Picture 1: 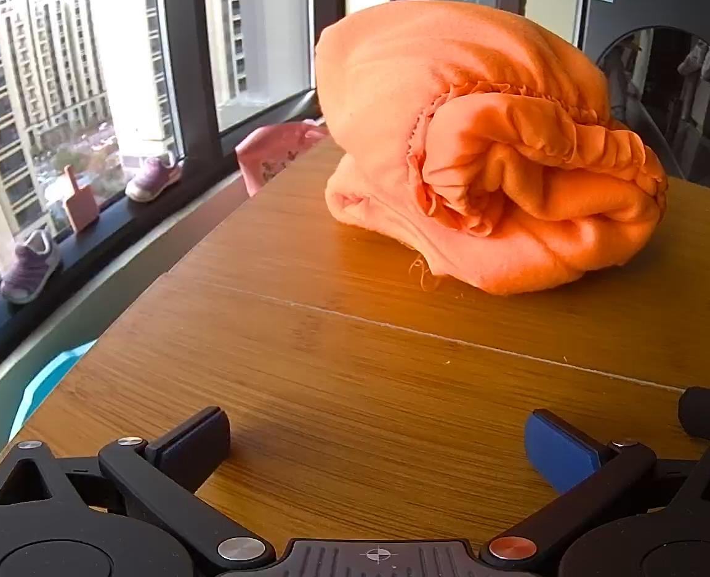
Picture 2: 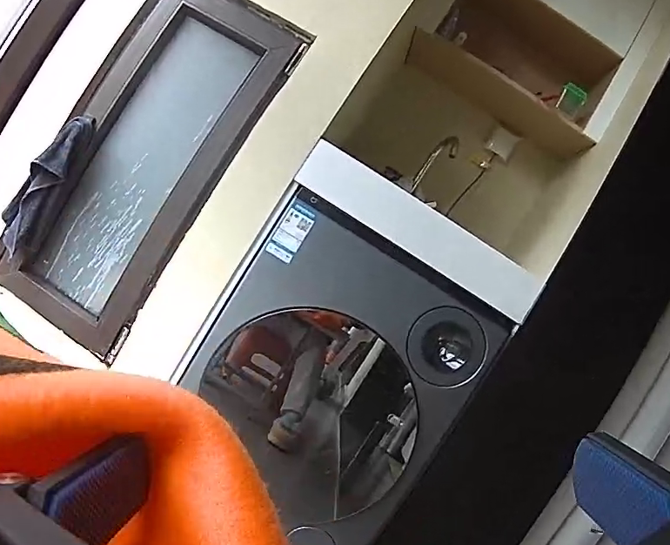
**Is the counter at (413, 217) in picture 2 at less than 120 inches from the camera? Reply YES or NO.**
YES

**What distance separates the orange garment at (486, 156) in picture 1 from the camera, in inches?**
6.9

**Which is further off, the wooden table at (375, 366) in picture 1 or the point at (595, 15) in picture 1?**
point at (595, 15) in picture 1

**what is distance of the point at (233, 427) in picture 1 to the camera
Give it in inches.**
6.8

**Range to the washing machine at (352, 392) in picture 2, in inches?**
59.7

